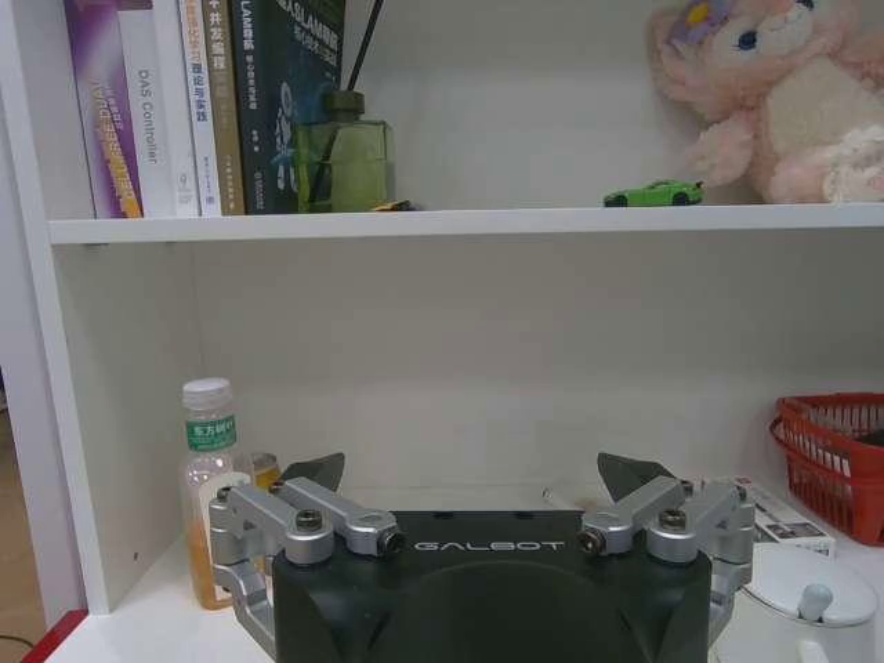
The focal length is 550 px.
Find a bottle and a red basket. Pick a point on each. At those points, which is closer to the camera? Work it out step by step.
Bottle: pixel (346, 152), depth ~ 51.4 cm
Red basket: pixel (836, 470), depth ~ 56.8 cm
Comparison: 51.4 < 56.8
Closer to the camera: bottle
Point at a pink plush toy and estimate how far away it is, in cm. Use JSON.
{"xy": [781, 75], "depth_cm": 53.2}
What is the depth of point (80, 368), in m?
0.451
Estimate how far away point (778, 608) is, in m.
0.338
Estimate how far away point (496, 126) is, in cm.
63.1
